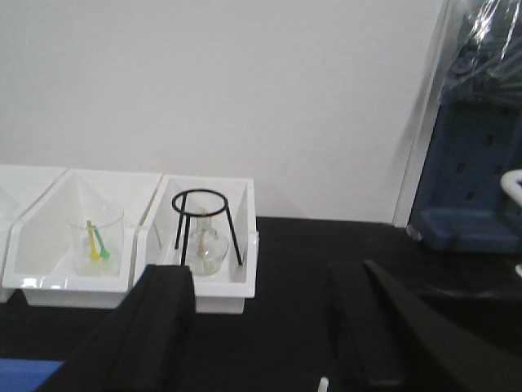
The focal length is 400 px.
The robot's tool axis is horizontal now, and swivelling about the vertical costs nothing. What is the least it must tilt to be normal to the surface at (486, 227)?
87 deg

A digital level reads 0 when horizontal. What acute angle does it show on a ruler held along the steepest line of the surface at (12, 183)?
80 deg

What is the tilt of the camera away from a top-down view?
61 deg

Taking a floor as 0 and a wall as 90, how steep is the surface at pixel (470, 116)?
89 deg

